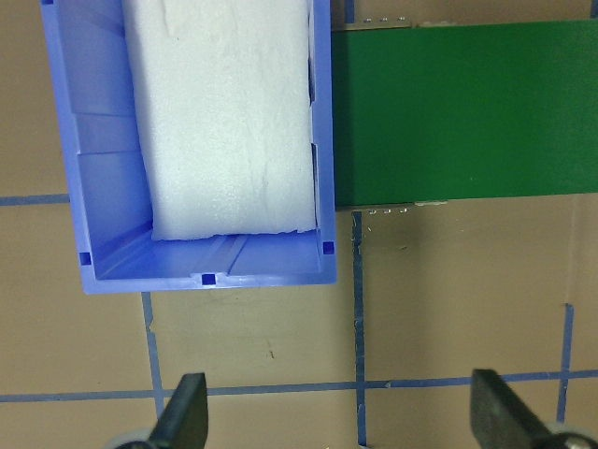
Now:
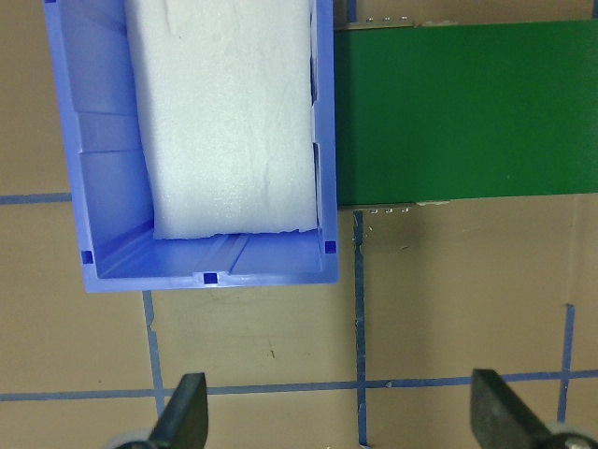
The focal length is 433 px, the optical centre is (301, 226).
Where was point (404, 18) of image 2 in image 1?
[401, 18]
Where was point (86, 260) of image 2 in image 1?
[84, 261]
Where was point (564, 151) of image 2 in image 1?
[563, 151]
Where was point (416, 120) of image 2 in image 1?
[414, 120]
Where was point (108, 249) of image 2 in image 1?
[107, 250]
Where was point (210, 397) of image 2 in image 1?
[210, 397]
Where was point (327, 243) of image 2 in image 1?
[325, 244]
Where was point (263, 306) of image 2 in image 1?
[262, 307]
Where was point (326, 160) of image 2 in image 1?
[324, 161]
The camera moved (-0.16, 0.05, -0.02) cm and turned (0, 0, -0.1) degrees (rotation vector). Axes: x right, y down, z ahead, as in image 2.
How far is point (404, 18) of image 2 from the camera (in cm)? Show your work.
Match in image 1: (401, 18)
Lens distortion: small
With the camera's turn undone = (401, 18) rotated by (0, 0, 0.1) degrees = (401, 18)
Shift in x = 401 − 404 = -3 px, too small to triangulate
Depth by eye ≈ 42.7 cm
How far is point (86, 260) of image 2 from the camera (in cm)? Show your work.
Match in image 1: (84, 261)
Lens distortion: small
With the camera's turn undone = (84, 261) rotated by (0, 0, 0.1) degrees = (84, 261)
Shift in x = 84 − 86 = -2 px, too small to triangulate
Depth by eye ≈ 33.7 cm
